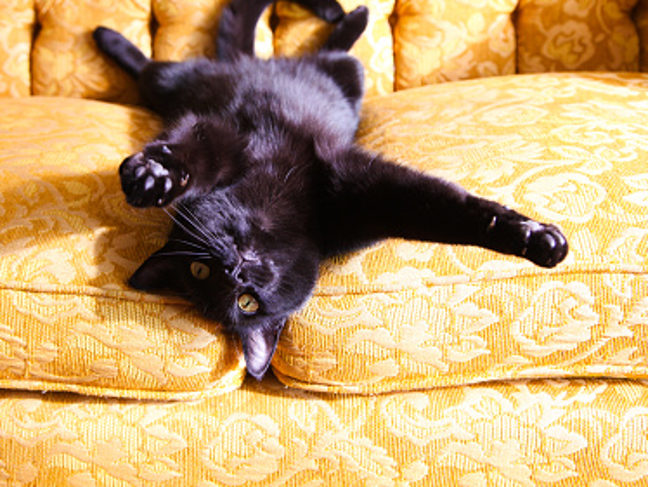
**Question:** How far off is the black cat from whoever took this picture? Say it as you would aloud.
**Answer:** Sixty centimetres

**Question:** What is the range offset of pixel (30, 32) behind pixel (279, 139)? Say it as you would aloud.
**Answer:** Twenty-three centimetres

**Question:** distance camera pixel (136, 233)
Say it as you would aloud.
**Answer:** Fifty-five centimetres

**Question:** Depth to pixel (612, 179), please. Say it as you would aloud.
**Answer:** Fifty-two centimetres

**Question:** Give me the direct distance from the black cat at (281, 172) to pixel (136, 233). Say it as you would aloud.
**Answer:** Fourteen centimetres

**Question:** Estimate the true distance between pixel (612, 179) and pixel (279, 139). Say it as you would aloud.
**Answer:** Twenty-eight centimetres

